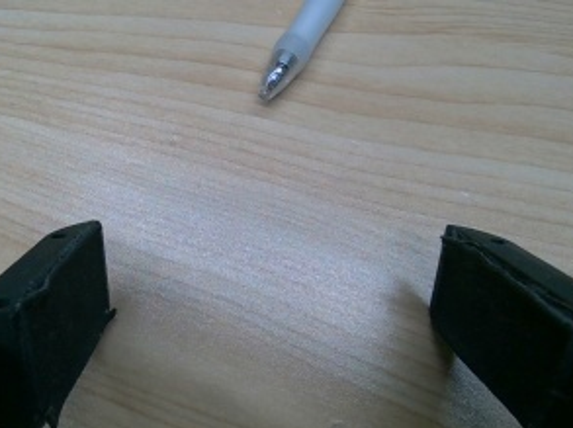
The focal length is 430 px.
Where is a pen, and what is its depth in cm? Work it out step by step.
Pixel: (296, 43)
Edge pixels: (282, 37), (310, 54)
Size in the image = √((310 − 282)² + (54 − 37)²) = 33 px
True size ≈ 1.0 cm
Depth = focal length × true size ÷ size in the image = 430 × 1.0 ÷ 33 = 13.0 cm
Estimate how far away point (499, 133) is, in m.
0.127
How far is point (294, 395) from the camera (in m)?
0.093
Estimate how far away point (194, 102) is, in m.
0.132
